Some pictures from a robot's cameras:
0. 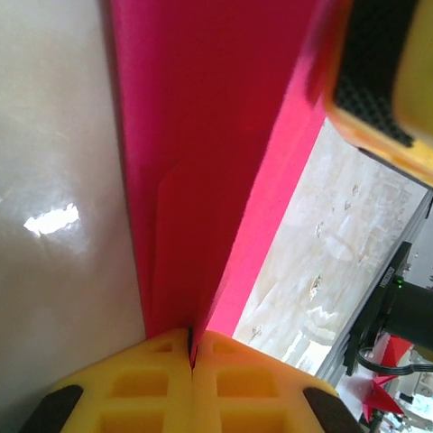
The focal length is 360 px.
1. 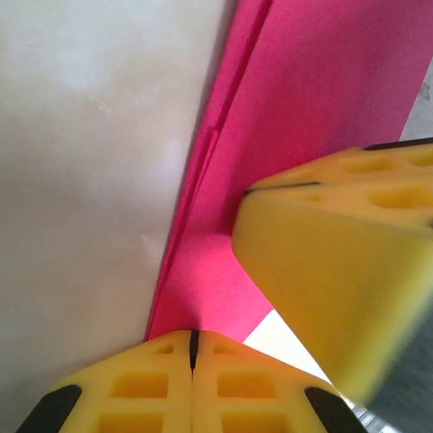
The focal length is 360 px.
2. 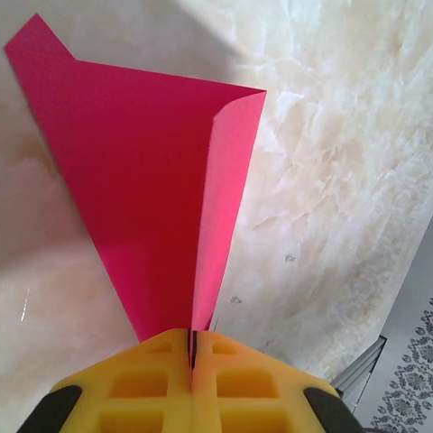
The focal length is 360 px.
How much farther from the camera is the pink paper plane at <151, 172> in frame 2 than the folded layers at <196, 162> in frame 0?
4.9 centimetres.
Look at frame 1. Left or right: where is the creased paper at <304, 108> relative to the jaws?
Right.
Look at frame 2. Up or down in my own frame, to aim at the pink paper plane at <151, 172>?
Up.
